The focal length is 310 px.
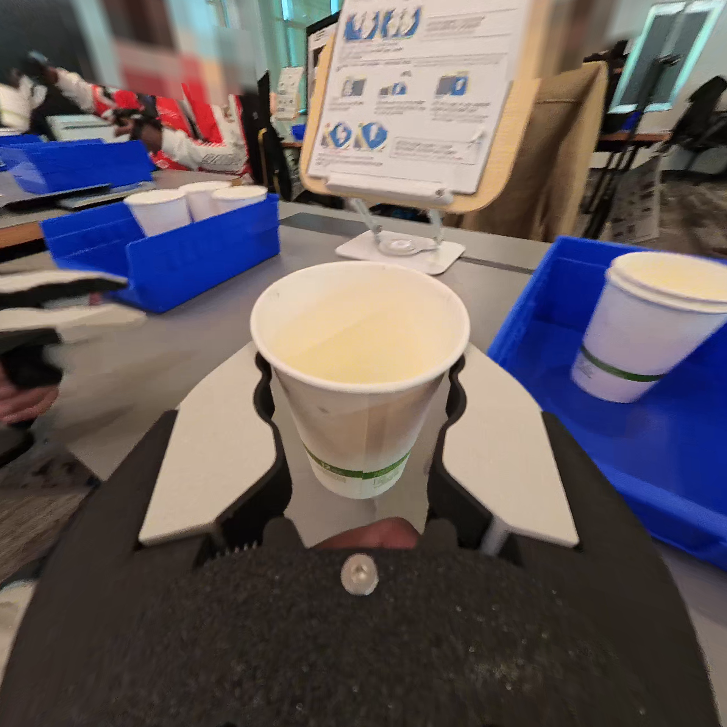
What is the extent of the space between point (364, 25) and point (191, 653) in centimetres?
68.6

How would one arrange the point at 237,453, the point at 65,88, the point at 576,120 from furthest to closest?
the point at 576,120
the point at 65,88
the point at 237,453

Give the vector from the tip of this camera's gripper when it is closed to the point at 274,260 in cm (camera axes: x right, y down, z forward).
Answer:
(-17.0, -18.7, 44.1)

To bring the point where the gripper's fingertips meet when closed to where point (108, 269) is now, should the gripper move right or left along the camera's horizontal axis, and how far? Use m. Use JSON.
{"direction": "left", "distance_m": 0.435}

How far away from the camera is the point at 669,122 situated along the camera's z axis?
4.21 metres

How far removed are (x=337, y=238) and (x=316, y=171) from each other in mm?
171

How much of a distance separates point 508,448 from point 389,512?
0.561 feet

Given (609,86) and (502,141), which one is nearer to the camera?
(502,141)

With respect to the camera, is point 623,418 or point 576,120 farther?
point 576,120

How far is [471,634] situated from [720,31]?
6.86 meters

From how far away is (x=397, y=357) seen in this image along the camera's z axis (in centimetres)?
16.0

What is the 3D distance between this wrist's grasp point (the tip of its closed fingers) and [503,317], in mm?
346

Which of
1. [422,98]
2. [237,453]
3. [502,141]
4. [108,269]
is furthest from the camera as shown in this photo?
[108,269]

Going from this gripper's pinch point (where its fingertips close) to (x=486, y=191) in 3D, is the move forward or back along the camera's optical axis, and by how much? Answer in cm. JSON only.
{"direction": "forward", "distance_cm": 27.1}

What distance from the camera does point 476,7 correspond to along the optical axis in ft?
1.30

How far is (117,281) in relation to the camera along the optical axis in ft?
0.94

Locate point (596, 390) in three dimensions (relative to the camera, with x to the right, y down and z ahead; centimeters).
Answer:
(22.8, 2.6, 29.8)

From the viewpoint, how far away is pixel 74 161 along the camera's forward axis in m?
0.79

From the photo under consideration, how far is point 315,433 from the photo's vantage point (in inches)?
5.00

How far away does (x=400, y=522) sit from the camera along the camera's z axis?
0.578 feet

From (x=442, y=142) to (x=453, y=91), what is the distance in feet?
0.21

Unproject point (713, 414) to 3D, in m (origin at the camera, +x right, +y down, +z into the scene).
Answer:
(0.329, 0.048, 0.286)

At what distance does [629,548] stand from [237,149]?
159.2 cm

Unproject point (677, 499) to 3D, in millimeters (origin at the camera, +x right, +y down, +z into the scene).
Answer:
(182, 79, 177)

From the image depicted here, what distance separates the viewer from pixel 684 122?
3970mm

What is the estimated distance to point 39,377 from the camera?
9.20 inches

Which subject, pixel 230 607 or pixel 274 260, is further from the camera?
pixel 274 260
